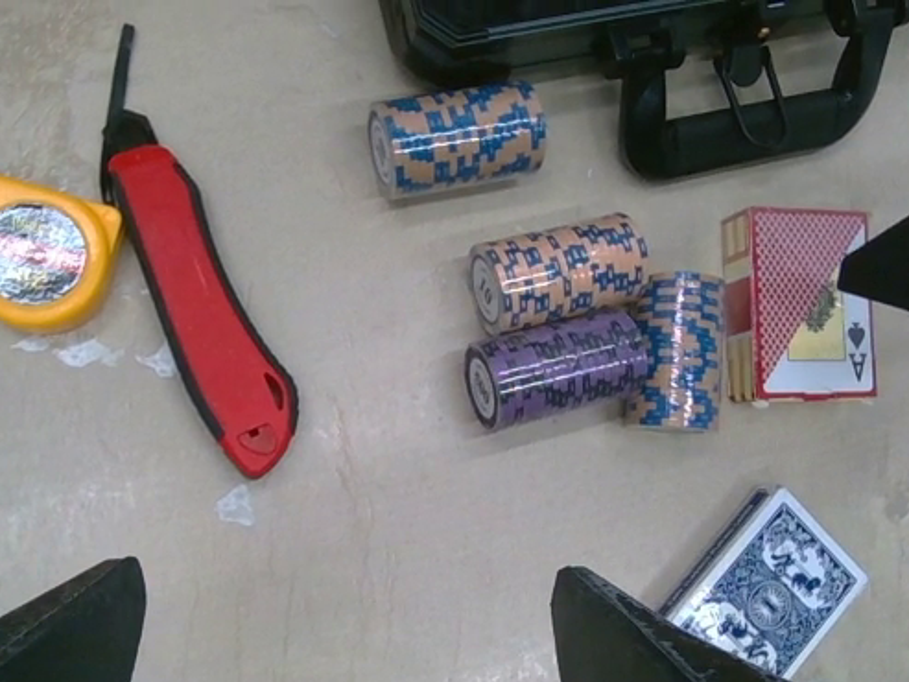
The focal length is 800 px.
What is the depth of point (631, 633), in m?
0.10
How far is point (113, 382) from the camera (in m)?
0.33
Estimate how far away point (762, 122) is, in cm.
36.7
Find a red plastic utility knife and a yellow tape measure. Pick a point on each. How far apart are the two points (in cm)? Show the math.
Red plastic utility knife: pixel (236, 378), depth ≈ 32.0 cm
Yellow tape measure: pixel (35, 238), depth ≈ 30.7 cm
Gap in the image plane ≈ 9.3 cm
Depth gap = 32.0 − 30.7 = 1.3 cm
Total distance = √(gap in the image plane² + depth gap²) = √(9.3² + 1.3²) = 9.4 cm
